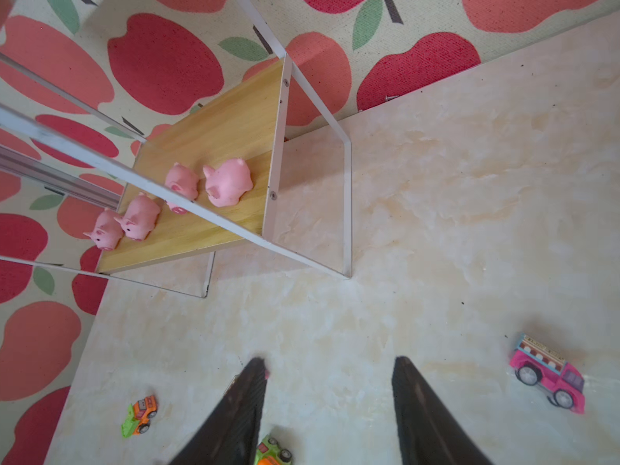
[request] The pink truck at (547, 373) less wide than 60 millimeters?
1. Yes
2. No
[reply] 1
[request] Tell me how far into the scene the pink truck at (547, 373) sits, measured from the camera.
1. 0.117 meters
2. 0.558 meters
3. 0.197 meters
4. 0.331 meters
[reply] 3
